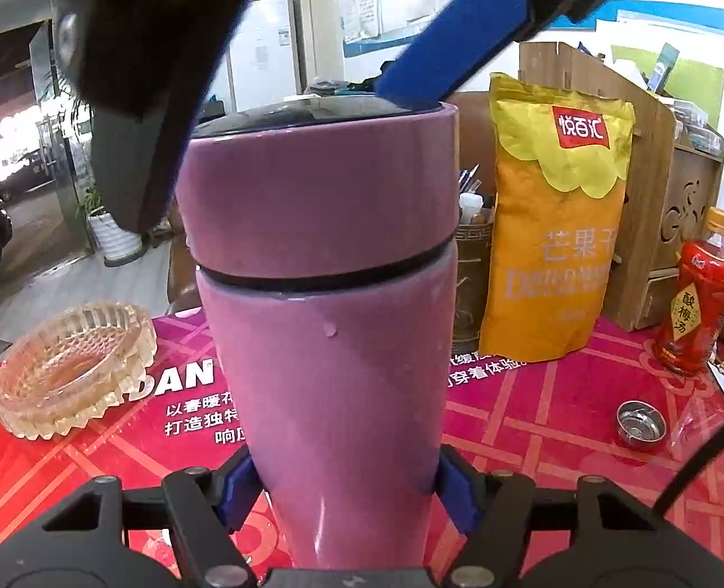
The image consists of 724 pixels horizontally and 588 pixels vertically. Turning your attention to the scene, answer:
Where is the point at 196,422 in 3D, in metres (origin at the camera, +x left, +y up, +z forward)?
(0.134, -0.101, 0.310)

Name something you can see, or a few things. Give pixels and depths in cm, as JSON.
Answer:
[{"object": "upright pink bottle", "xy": [339, 359], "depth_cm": 7.8}]

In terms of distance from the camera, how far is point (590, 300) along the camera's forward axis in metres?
0.342

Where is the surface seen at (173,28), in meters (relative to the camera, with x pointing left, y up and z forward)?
(0.020, 0.030, 0.035)

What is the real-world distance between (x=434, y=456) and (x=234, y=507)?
0.189ft

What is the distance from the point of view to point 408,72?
10.3 cm

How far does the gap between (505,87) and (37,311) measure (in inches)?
115.11

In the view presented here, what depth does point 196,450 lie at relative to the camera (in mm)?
284

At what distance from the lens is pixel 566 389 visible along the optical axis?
1.066 ft

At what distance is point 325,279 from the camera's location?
71mm

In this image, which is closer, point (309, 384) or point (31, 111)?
point (309, 384)

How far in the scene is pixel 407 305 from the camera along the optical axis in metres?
0.078

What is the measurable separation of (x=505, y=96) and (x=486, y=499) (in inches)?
10.26

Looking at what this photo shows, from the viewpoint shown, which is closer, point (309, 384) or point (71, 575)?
point (71, 575)

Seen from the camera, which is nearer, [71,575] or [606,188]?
[71,575]

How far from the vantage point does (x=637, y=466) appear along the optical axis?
24.4cm

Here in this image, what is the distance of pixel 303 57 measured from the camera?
2.549 metres

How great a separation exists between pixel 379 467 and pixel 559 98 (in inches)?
11.76
